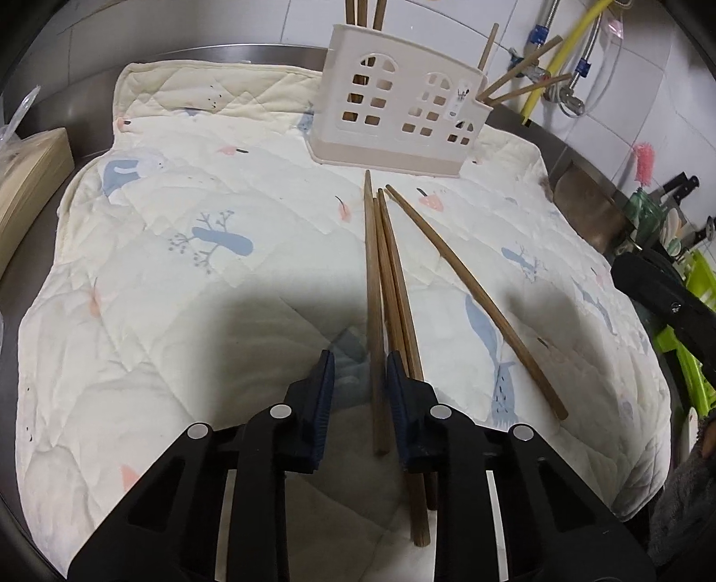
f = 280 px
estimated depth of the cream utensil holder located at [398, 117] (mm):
227
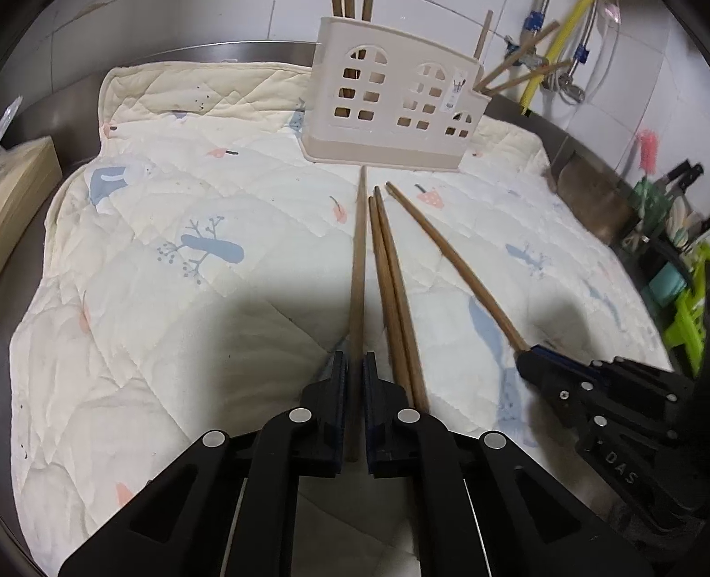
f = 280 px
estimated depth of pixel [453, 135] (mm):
261
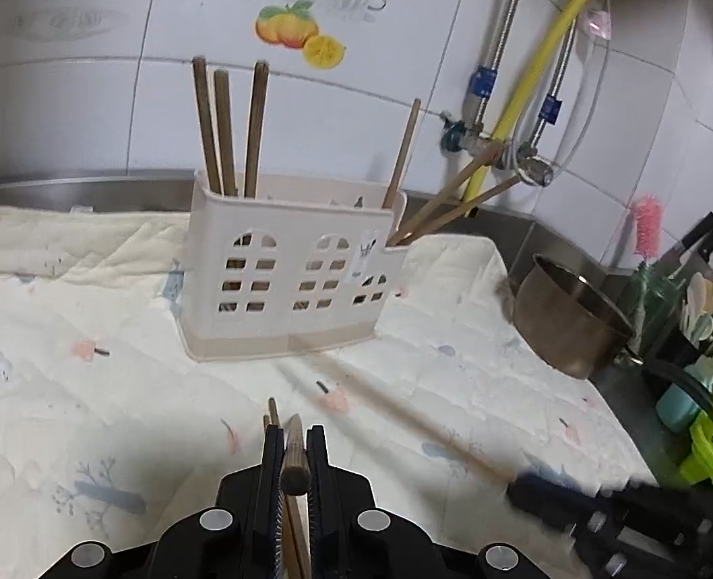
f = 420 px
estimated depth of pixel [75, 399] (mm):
235
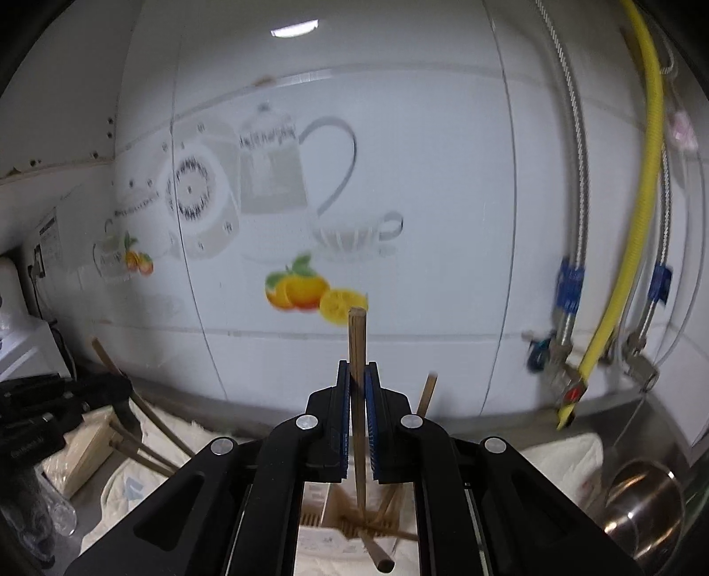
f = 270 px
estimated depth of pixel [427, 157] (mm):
189
